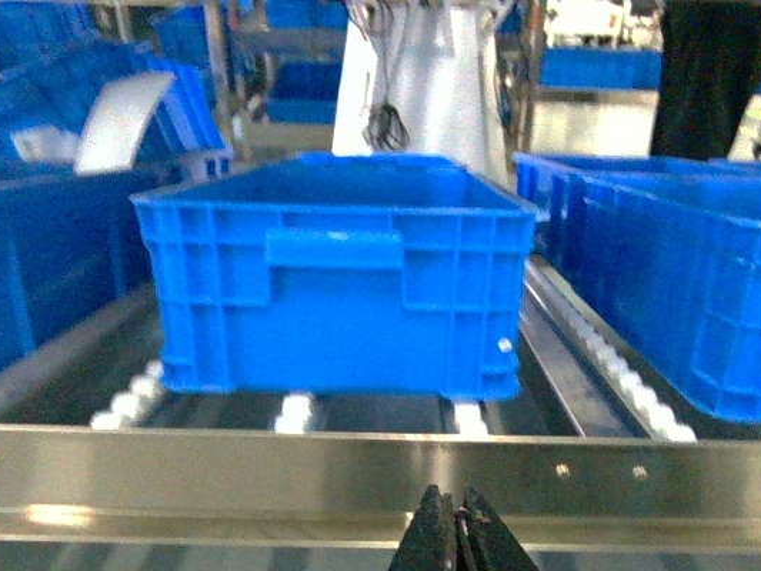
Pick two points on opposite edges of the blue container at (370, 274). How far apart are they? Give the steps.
Physical span ~ 29.0 cm
Edge pixels: (154, 270), (521, 278)
Span in the image = sqrt((521 - 154)**2 + (278 - 270)**2) = 367 px
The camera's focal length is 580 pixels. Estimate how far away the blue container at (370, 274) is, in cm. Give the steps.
Depth = focal length * physical span / span in the image = 580 * 29.0 / 367 = 45.8 cm
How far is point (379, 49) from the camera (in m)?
1.587
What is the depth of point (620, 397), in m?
0.558
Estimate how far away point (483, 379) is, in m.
0.492
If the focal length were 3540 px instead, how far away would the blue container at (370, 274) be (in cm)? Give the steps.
Depth = focal length * physical span / span in the image = 3540 * 29.0 / 367 = 279.7 cm
